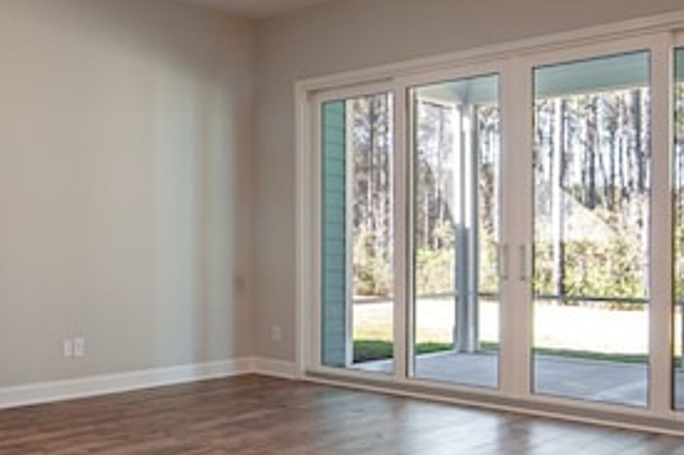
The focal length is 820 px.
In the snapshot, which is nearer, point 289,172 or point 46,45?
point 46,45

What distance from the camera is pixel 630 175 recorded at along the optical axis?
17.6 feet

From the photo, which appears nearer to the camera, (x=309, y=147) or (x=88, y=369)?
(x=88, y=369)

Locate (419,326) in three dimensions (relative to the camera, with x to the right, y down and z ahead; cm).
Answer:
(54, 74, 631)

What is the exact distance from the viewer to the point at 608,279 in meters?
5.49

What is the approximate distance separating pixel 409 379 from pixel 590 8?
9.15ft

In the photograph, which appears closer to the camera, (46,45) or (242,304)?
(46,45)

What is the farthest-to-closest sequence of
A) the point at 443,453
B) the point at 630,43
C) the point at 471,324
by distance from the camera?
the point at 471,324, the point at 630,43, the point at 443,453

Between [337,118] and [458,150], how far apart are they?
1134 millimetres

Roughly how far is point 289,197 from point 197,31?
5.13ft

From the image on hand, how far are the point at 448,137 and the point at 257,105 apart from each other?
1803mm

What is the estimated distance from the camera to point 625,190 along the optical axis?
5.38 metres

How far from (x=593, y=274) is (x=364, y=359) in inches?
73.4

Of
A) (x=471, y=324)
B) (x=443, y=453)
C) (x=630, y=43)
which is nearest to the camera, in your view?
(x=443, y=453)

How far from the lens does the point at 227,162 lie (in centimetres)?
687

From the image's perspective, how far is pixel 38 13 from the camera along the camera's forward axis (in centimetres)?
539

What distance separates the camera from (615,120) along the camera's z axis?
5418 mm

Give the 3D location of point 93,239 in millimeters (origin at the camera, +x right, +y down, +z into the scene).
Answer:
(-1796, 91, 5736)

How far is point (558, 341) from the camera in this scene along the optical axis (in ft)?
18.7

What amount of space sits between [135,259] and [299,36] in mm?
2314

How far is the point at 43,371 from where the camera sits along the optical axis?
17.6 feet

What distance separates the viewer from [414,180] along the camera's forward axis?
6300 millimetres

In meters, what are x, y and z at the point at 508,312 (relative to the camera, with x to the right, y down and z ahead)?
(1.06, 0.56, 5.70)
